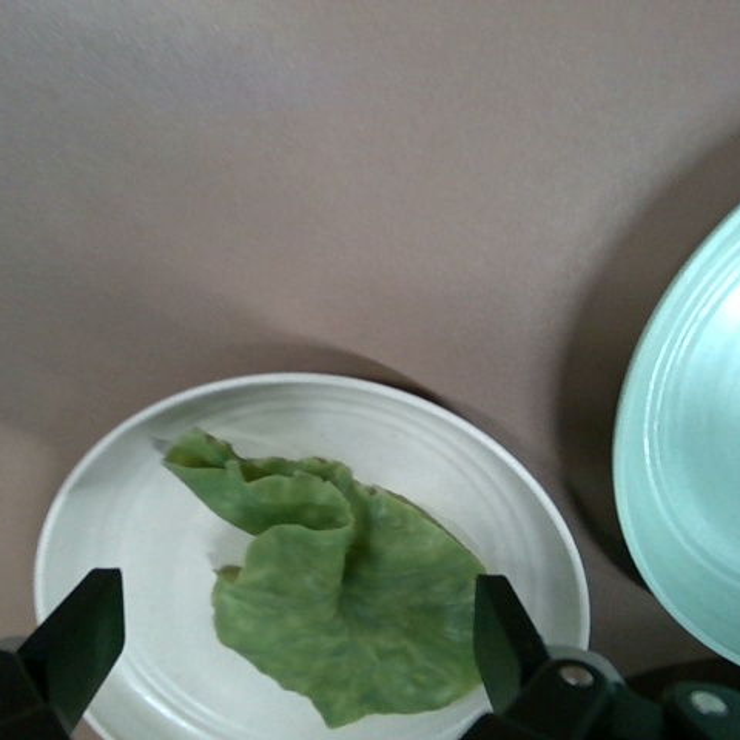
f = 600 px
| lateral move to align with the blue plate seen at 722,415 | 13.2 cm right |
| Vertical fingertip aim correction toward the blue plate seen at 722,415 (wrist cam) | Up |
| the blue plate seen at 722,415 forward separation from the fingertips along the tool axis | 2.7 cm |
